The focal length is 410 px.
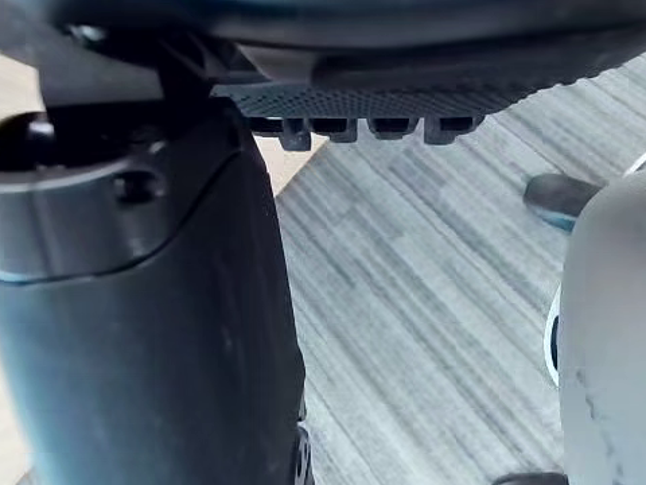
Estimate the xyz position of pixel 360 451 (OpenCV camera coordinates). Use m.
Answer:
(0.057, 0.320, 0.642)

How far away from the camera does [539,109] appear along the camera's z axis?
22.36 inches

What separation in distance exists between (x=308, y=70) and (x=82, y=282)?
0.041 m

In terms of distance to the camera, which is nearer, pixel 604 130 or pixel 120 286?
pixel 120 286

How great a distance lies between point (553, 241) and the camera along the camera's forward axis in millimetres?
548

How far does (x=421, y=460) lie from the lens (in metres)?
0.602

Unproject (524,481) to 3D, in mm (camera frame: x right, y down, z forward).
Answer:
(260, 308, 536)

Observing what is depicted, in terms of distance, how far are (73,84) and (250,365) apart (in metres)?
0.044

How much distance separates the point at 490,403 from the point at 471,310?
12.6 cm

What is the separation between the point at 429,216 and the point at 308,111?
1.863ft

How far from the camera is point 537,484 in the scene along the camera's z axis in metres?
0.527

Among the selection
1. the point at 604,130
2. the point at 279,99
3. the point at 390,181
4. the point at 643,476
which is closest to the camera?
the point at 279,99

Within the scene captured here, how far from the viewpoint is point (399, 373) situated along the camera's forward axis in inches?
24.63

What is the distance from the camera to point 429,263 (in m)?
0.618

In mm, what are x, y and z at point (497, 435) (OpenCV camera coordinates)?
(236, 261, 561)

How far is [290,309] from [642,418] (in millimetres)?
119

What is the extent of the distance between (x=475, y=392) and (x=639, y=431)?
19.41 inches

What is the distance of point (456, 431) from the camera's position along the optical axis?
0.583 meters

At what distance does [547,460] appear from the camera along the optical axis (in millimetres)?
533

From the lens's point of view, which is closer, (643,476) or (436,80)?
(436,80)

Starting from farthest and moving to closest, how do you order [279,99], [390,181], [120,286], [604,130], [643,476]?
[390,181], [604,130], [643,476], [279,99], [120,286]

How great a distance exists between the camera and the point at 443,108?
8.1 cm
